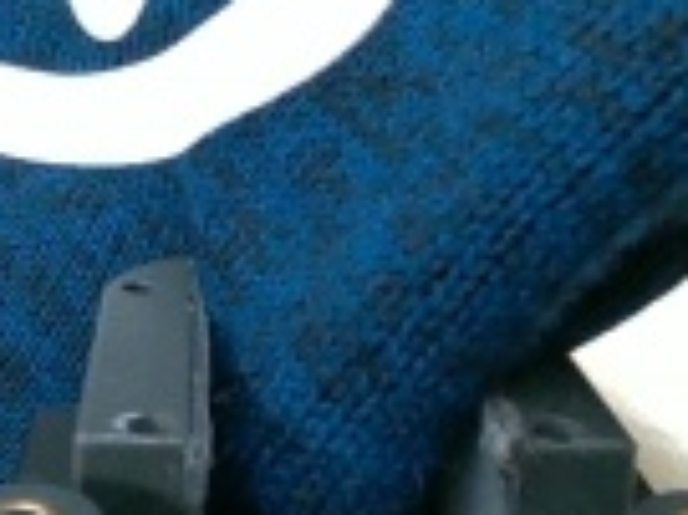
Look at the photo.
> From where this photo was taken, how far away is pixel (425, 267)?
0.078 m.
> From where this photo was taken, how far away is pixel (471, 84)?
0.078 m.
> From where this photo was taken, how far away is pixel (119, 124)?
0.098 m.
> From where this photo was taken, how far away is pixel (542, 257)?
0.077 m.
> From where this photo was taken, how far away is pixel (603, 130)?
0.074 m.
> From where this photo was taken, how far away is pixel (379, 410)?
0.079 m.
